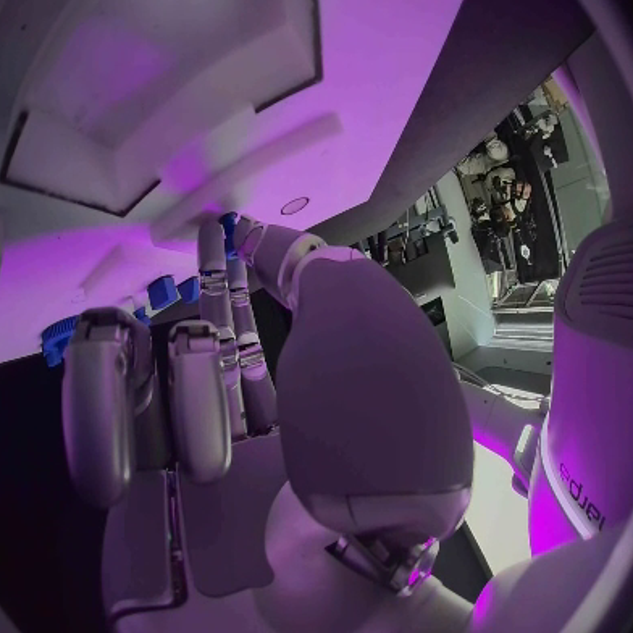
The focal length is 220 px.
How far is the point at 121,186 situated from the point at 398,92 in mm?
119

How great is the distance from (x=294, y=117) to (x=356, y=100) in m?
0.030

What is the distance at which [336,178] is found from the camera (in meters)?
0.144

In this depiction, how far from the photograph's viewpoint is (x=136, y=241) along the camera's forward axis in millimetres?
91

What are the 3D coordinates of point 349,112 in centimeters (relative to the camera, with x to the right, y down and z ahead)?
(1.8, -7.6, 8.5)

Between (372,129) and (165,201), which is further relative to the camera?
(372,129)

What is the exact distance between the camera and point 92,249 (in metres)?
0.071

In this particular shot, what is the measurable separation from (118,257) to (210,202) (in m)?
0.065

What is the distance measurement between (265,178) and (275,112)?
0.032 metres

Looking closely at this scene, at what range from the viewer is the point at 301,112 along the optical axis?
7.3cm

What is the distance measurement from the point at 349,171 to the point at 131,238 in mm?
148

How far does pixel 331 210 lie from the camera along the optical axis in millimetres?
217

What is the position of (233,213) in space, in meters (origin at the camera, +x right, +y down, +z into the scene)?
(-0.047, -0.048, 0.114)

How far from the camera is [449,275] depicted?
136.2 centimetres

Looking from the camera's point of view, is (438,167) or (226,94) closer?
(226,94)

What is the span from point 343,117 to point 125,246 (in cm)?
12.7

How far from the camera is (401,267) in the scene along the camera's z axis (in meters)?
1.413

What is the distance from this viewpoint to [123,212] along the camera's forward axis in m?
0.045

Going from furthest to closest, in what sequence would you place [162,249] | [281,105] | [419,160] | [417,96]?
[419,160] > [162,249] > [417,96] > [281,105]

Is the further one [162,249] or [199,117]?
[162,249]

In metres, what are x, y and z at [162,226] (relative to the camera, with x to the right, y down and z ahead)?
(-0.081, -0.038, 0.092)

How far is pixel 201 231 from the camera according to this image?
109 mm

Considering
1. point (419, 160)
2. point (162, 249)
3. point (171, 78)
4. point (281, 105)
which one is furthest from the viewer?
point (419, 160)
